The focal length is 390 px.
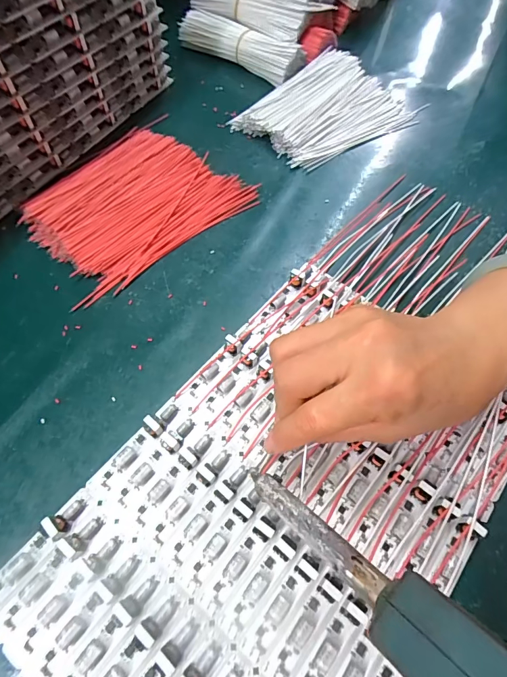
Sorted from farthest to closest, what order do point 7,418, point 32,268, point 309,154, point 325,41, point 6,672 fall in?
point 325,41 > point 309,154 > point 32,268 > point 7,418 > point 6,672

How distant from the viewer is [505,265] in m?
0.24

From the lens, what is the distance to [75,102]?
33.5cm

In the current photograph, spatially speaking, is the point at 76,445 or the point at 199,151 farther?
the point at 199,151

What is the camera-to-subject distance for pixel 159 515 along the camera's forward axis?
225 mm

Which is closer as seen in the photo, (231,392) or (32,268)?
(231,392)

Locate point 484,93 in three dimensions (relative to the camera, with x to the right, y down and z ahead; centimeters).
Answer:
(25.5, -27.0, 42.5)

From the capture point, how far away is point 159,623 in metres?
0.20

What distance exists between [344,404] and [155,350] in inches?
5.93

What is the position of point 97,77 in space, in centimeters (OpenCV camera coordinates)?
(-13.8, -22.9, 33.9)

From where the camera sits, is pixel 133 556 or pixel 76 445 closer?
pixel 133 556

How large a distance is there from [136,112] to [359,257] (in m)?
0.28

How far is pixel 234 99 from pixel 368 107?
14.2cm

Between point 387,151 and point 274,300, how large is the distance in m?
0.21

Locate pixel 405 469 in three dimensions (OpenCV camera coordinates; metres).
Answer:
(0.089, 0.077, 0.226)

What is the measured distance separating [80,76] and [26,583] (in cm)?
37.4

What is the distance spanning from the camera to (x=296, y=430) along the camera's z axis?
0.650 ft

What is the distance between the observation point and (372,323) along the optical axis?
0.19 meters

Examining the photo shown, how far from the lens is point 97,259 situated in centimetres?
30.1

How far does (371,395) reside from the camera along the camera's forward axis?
0.17m

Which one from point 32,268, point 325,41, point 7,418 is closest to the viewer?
point 7,418

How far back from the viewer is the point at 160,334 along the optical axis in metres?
0.28

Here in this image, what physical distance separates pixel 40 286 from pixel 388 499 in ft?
0.94
